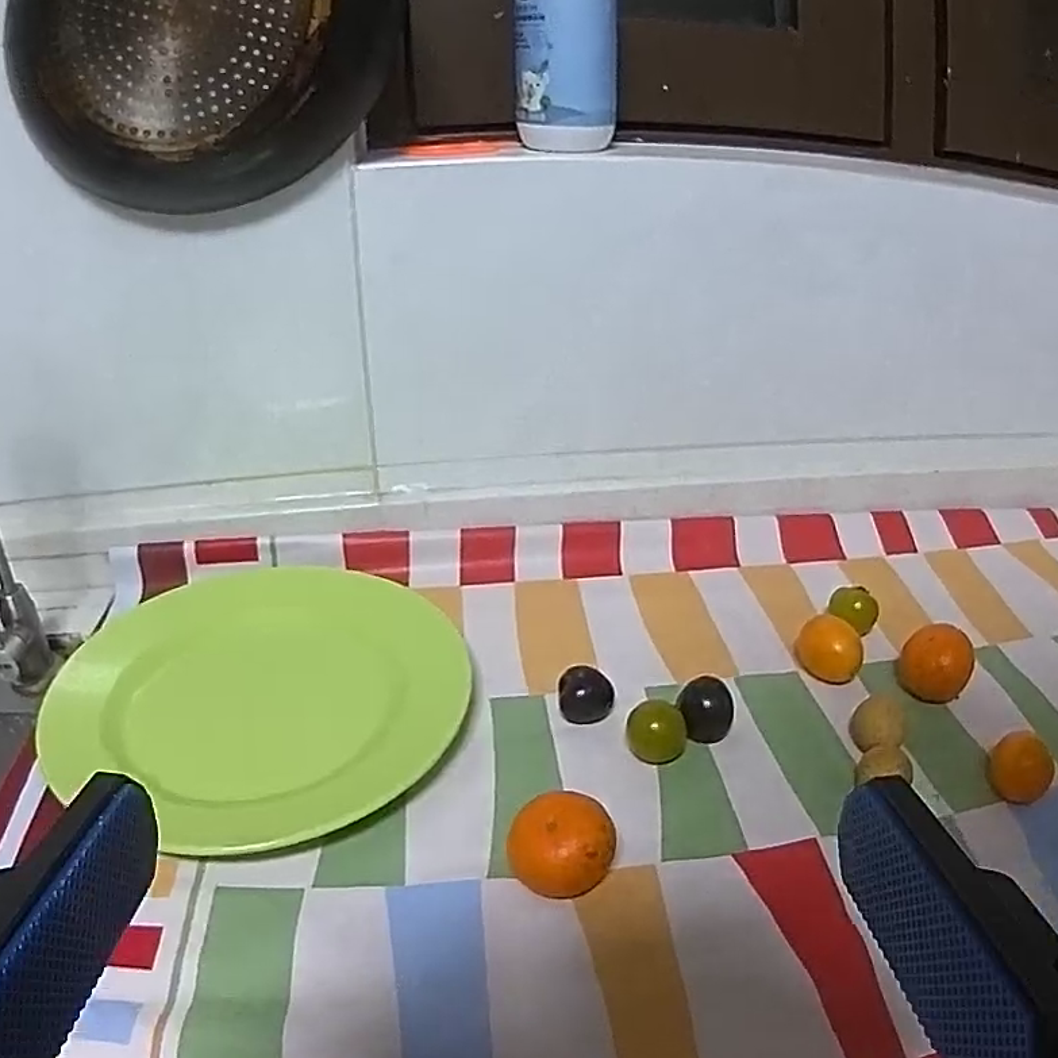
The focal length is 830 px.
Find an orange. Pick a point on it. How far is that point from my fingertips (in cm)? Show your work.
Where the fingertips would meet: pixel (496, 761), depth ≈ 13.1 cm
Orange: pixel (562, 845), depth ≈ 29.0 cm
Ahead = object depth − fingertip depth = 29.0 − 13.1 = 15.9 cm
Right of the fingertips ≈ 2.4 cm
Down from the fingertips ≈ 7.5 cm
Straight-line distance = √(ahead² + right² + down²) = √(15.9² + 2.4² + 7.5²) = 17.7 cm
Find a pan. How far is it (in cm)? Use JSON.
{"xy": [197, 20], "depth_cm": 33.8}
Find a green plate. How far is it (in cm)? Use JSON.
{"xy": [258, 703], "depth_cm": 40.2}
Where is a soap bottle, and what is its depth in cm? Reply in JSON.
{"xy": [565, 14], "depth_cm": 39.8}
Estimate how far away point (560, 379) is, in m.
0.50
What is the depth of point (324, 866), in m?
0.32
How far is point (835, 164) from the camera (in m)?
0.46
